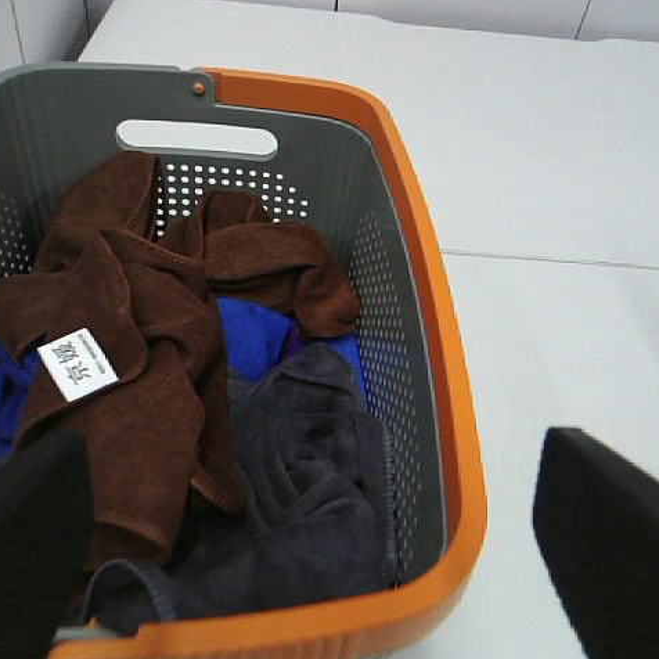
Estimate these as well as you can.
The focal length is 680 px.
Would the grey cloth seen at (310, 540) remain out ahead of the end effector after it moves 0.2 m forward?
No
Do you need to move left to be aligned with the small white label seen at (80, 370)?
Yes
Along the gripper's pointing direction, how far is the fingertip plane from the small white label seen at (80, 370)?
8.3 in
